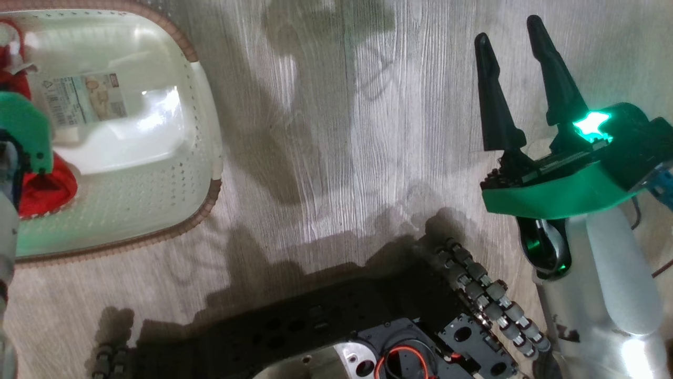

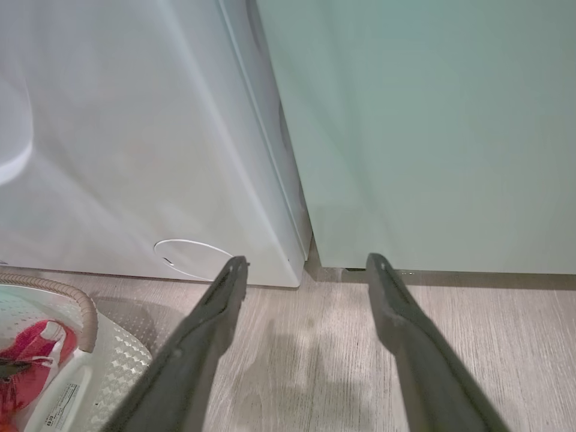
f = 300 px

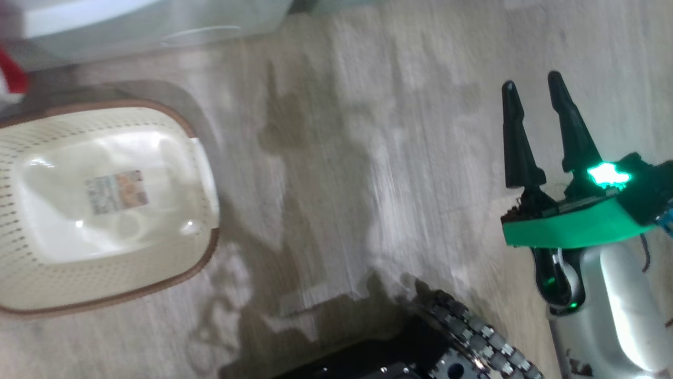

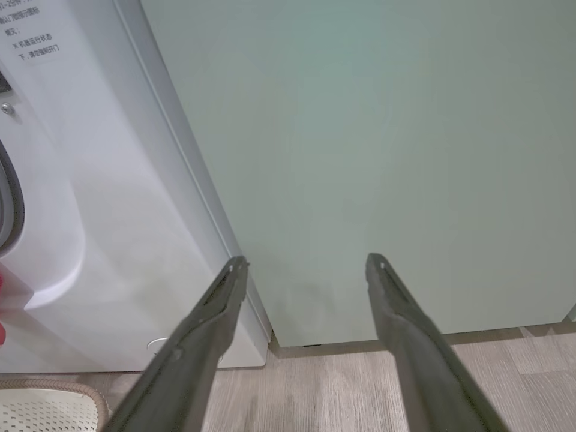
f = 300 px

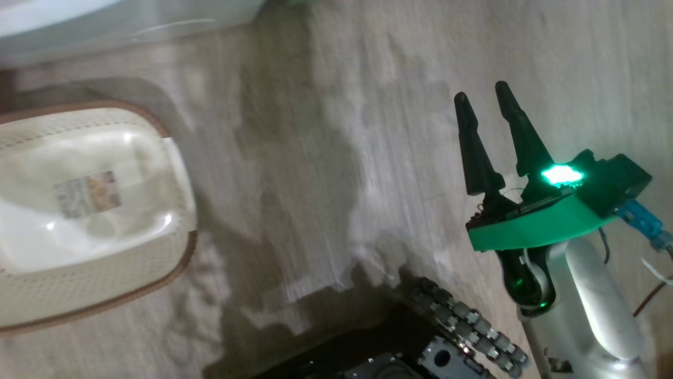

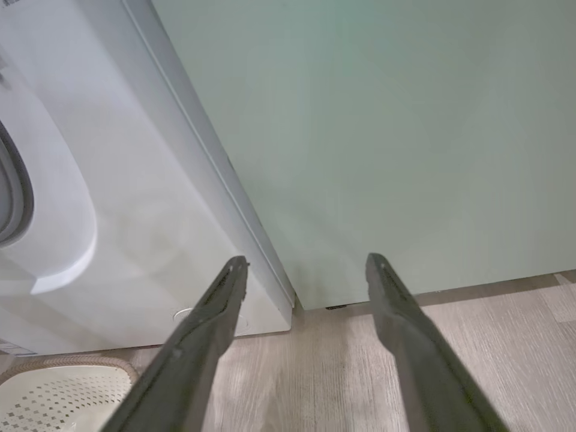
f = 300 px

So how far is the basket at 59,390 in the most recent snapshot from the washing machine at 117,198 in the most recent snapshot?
397 millimetres.
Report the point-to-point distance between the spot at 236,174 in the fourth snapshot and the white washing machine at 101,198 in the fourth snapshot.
119 millimetres.
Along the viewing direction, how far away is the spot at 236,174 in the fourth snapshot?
235 millimetres.
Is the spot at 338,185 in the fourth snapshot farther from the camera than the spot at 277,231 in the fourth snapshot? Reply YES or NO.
NO.
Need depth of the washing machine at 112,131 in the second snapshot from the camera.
191 millimetres.
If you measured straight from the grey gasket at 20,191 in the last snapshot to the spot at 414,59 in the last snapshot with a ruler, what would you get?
368 millimetres.
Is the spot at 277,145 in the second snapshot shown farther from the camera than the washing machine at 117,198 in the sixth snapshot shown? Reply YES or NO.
NO.
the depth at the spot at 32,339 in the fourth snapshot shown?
437 millimetres.
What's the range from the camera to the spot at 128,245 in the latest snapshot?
312 millimetres.
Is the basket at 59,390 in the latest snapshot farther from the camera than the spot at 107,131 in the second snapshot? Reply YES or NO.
YES.
